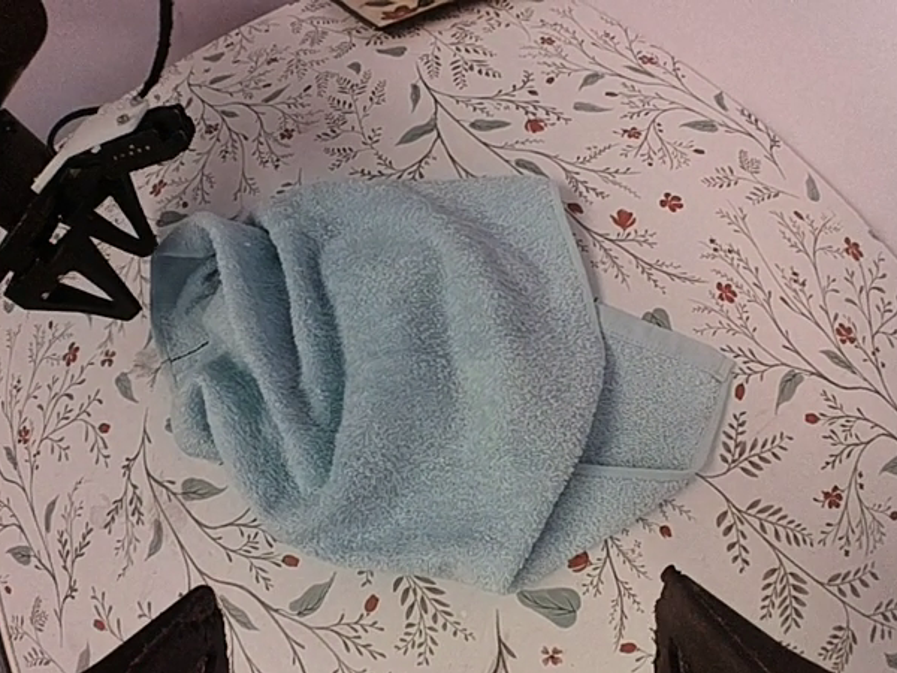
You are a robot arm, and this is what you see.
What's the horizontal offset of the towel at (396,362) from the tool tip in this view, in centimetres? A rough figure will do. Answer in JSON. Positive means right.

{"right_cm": -2}

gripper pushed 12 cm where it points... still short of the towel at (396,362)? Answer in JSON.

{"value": true}

